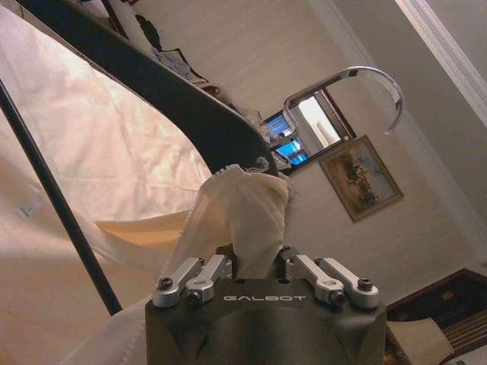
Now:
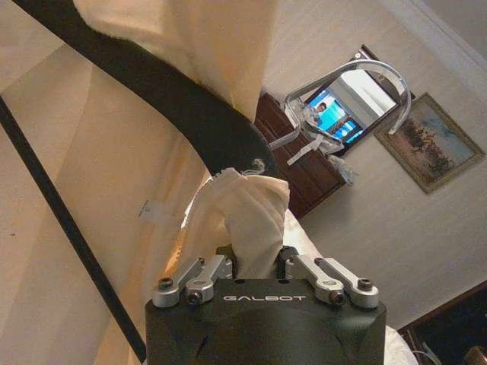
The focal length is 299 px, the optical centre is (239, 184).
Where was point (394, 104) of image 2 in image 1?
[338, 139]
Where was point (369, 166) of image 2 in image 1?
[310, 189]
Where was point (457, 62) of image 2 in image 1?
[392, 116]
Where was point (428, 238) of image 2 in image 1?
[349, 261]
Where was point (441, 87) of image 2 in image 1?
[378, 133]
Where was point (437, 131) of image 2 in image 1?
[369, 169]
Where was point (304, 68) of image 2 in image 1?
[269, 91]
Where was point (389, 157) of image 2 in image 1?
[328, 184]
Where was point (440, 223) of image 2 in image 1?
[361, 249]
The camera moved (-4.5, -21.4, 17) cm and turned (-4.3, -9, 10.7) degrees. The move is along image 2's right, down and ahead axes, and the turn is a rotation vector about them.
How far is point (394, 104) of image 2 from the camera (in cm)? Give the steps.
In image 1: (338, 139)
Lens distortion: small
Corrected for the turn = (338, 139) rotated by (4.3, 9, -10.7) degrees = (382, 88)
Shift in y = 88 - 104 = -16 px
Pixels from centre = 88 - 184 = -96 px
Depth = (focal length * move down - pixels from centre * move ahead) / shift = (299 * (-21.4) - (-96) * 17) / (-16) = (-6398.6 - (-1632)) / (-16) = -4766.6 / (-16) = 297.9 cm
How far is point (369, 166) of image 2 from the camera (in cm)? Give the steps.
In image 1: (310, 189)
Lens distortion: small
Corrected for the turn = (310, 189) rotated by (4.3, 9, -10.7) degrees = (360, 148)
Shift in y = 148 - 166 = -18 px
Pixels from centre = 148 - 184 = -36 px
Depth = (focal length * move down - pixels from centre * move ahead) / shift = (299 * (-21.4) - (-36) * 17) / (-18) = (-6398.6 - (-612)) / (-18) = -5786.6 / (-18) = 321.5 cm
